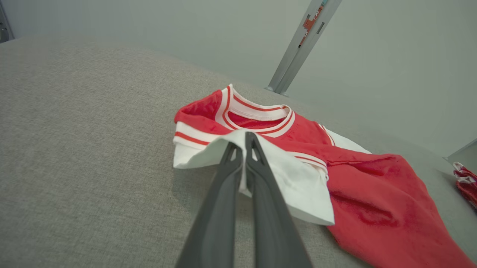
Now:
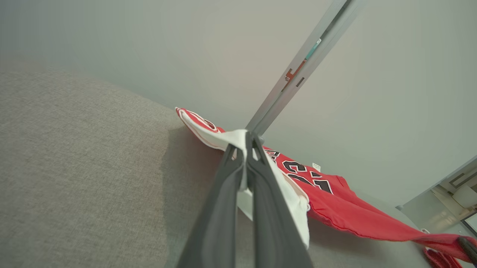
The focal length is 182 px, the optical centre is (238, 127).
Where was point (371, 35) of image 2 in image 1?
out of view
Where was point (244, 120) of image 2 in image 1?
[266, 78]
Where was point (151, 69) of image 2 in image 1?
[174, 39]
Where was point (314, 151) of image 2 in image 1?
[342, 103]
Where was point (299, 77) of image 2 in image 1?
[318, 23]
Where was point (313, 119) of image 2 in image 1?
[338, 68]
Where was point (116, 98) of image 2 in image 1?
[147, 57]
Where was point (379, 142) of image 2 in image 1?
[416, 86]
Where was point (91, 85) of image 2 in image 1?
[127, 49]
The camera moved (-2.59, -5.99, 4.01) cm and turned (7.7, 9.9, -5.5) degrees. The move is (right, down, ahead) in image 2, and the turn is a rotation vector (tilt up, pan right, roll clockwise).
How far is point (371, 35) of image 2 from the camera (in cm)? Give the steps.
In image 1: out of view, so can't triangulate
Depth ≈ 52.9 cm
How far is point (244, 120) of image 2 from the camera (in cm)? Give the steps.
In image 1: (266, 78)
Lens distortion: small
With the camera's turn undone = (266, 78) rotated by (-7.7, -9.9, 5.5) degrees = (237, 105)
Shift in y = 105 - 120 = -15 px
Pixels from centre = 105 - 127 = -22 px
Depth = (focal length × move down - pixels from centre × move ahead) / shift = (182 × (-5.99) - (-22) × 4.01) / (-15) = (-1090.18 - (-88.22)) / (-15) = -1001.96 / (-15) = 66.8 cm
